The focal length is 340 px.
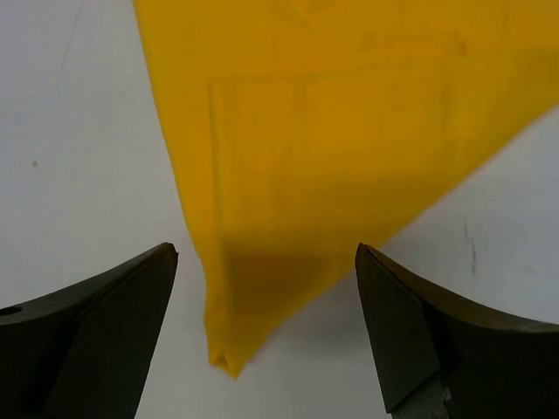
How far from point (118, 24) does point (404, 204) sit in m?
0.23

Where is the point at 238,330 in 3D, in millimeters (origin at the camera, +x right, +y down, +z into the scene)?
(-29, 82, 243)

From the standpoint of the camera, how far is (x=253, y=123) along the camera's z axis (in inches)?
8.92

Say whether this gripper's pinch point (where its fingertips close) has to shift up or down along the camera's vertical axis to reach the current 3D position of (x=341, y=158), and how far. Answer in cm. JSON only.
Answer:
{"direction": "up", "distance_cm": 5.3}

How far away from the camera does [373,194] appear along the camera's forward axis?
0.720ft

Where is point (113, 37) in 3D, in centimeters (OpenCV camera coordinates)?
(-11.7, -12.5, 23.8)

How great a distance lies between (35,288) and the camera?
26.9 centimetres

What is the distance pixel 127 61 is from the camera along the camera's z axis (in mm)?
238

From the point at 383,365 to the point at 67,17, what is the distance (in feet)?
0.97

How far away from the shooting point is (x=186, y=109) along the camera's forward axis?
23.4 centimetres

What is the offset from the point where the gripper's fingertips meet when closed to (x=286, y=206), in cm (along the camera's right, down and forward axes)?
(1.1, -2.2, 7.8)

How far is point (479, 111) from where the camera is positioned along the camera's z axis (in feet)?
0.67

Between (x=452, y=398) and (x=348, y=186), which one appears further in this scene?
(x=348, y=186)

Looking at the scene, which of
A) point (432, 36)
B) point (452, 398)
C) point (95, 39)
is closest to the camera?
point (452, 398)

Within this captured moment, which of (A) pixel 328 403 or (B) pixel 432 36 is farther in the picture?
(A) pixel 328 403

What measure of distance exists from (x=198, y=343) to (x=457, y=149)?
221 millimetres

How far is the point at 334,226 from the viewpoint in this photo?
0.23 metres

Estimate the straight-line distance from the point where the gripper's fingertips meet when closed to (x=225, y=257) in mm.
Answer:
95

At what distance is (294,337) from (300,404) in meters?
0.05

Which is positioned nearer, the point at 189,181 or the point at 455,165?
the point at 455,165

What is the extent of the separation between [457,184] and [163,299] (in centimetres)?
18.3

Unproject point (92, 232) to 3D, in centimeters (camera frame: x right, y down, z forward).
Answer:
(-14.1, 1.4, 25.6)

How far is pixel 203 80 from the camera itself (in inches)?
9.03

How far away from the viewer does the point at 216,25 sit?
22.4 centimetres

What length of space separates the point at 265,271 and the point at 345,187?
7.8cm

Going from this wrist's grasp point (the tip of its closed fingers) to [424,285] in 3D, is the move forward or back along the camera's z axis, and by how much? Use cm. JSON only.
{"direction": "back", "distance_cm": 5.1}

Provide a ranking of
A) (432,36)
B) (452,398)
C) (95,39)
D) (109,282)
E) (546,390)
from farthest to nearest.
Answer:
(95,39)
(432,36)
(109,282)
(452,398)
(546,390)
